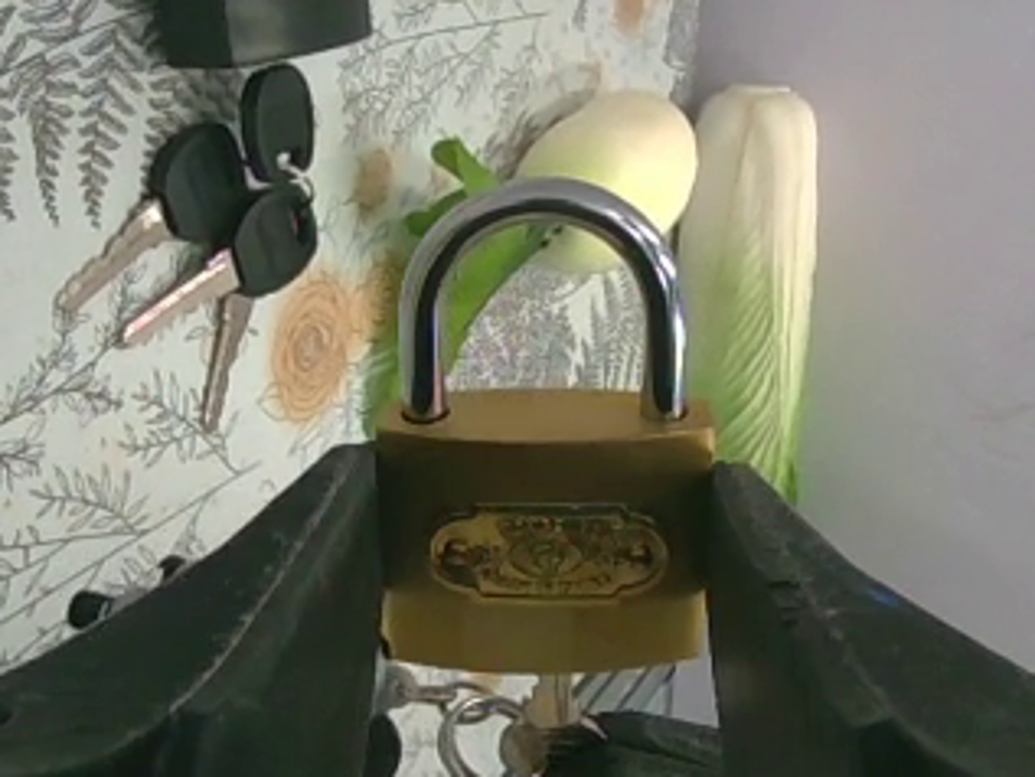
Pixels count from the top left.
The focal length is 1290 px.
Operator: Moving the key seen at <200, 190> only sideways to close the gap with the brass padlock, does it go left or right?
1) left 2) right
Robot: 2
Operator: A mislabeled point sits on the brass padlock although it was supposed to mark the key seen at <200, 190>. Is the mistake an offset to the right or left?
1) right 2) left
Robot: 1
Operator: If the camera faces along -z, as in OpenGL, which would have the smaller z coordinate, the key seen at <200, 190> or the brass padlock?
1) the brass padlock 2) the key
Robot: 2
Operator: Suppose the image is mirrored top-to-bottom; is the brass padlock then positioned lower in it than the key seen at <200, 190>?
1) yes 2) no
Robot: 2
